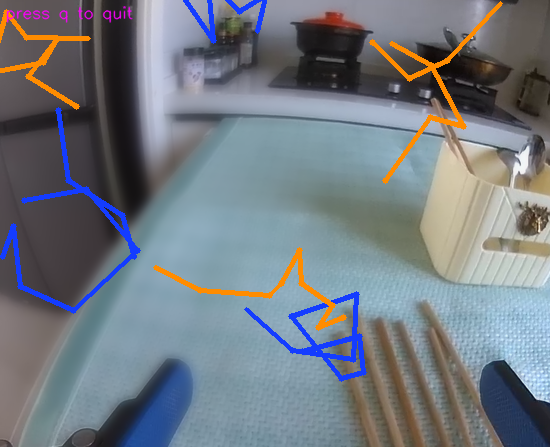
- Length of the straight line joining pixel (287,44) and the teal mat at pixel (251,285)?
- 1141 mm
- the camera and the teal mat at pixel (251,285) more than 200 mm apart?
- yes
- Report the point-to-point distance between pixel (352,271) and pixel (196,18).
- 912 mm
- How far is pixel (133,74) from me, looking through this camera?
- 718 mm
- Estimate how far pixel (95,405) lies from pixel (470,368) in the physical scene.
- 312 mm
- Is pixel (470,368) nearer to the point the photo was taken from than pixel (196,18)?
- yes
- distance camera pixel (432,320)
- 297 mm
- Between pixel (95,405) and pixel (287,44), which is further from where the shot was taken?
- pixel (287,44)
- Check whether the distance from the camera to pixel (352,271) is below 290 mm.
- no
